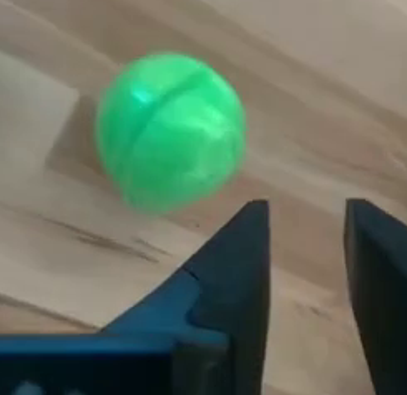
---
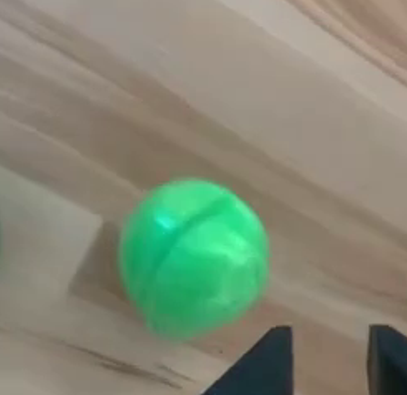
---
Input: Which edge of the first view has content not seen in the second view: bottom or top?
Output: bottom
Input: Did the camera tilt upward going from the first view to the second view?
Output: yes
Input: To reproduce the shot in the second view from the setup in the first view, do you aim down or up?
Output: up
